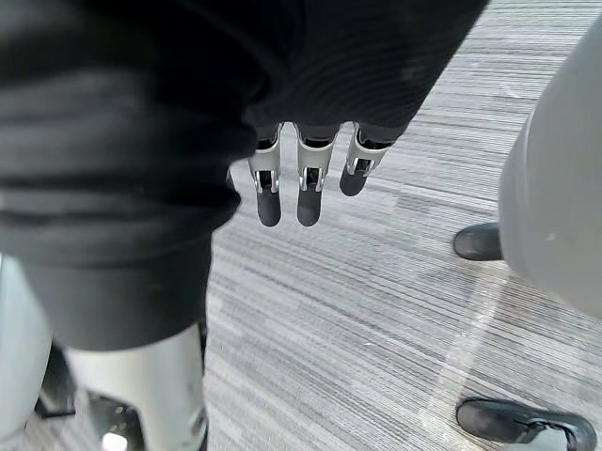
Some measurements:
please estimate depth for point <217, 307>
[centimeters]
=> 73.7 cm.
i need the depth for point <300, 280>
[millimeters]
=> 633 mm.
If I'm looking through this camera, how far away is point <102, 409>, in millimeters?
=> 60 mm.
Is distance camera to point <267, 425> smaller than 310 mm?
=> No.
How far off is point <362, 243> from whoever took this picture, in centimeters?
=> 58.0 cm.
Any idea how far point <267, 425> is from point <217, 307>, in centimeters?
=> 29.2 cm.
